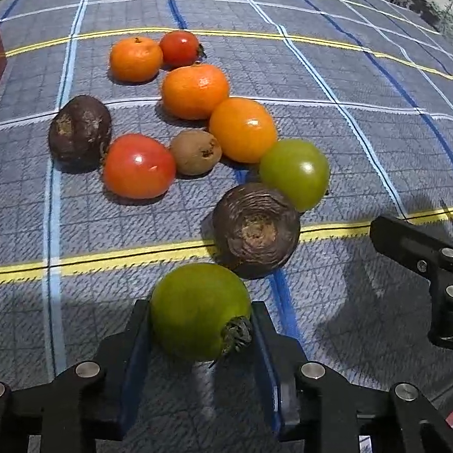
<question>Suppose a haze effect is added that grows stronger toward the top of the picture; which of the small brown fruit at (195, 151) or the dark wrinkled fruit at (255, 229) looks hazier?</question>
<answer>the small brown fruit</answer>
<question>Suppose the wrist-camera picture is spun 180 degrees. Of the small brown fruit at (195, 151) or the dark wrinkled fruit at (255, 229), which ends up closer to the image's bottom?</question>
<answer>the small brown fruit</answer>
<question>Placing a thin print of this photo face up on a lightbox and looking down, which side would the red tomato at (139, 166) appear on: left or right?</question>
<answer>left</answer>
